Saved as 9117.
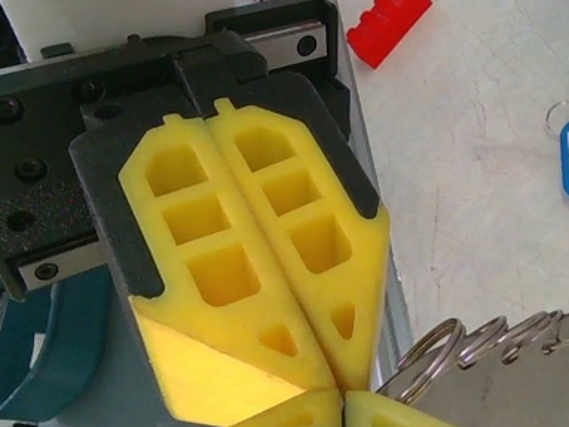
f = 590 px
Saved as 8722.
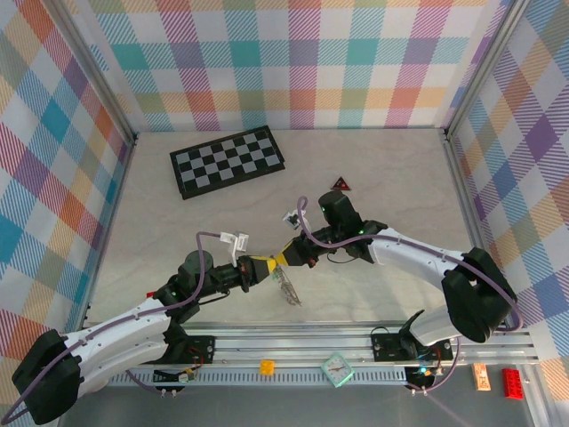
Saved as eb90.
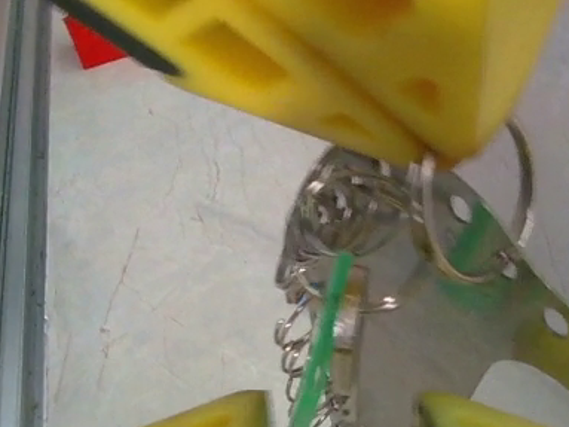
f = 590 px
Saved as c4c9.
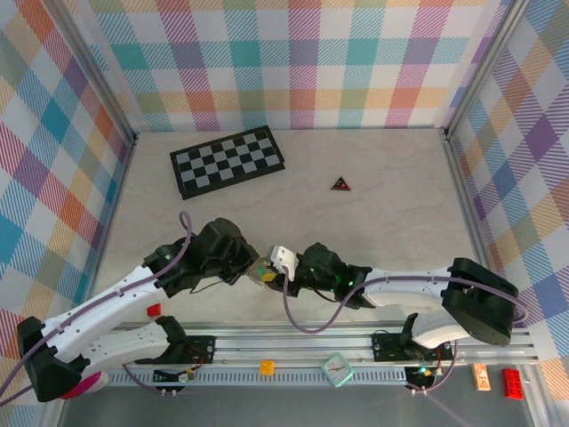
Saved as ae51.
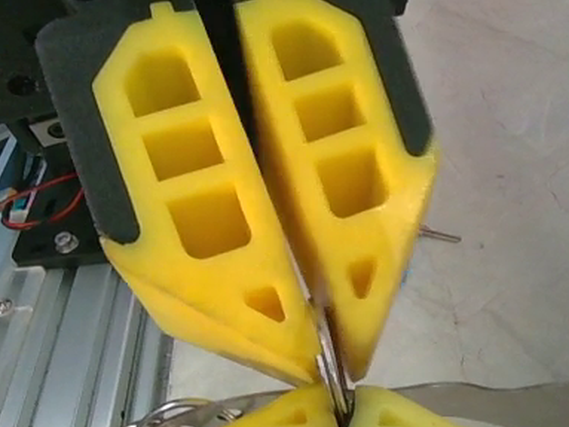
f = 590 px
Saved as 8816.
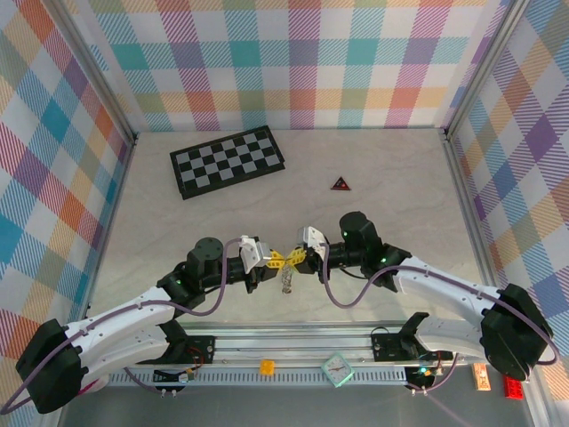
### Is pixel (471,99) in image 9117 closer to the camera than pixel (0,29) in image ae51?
Nope

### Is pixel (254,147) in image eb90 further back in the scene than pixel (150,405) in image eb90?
Yep

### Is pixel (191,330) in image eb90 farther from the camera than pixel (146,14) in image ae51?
Yep

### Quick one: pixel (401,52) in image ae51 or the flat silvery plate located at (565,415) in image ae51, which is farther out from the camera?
flat silvery plate located at (565,415) in image ae51

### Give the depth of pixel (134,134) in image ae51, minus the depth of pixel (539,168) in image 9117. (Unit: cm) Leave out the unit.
-19

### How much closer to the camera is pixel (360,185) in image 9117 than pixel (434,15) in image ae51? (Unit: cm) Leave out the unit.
40

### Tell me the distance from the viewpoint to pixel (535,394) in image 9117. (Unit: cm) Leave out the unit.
11

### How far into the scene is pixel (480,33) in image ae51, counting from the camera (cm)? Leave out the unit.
48

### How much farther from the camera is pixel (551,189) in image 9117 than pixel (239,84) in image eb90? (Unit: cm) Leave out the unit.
21

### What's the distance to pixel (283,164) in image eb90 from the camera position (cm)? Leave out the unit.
30

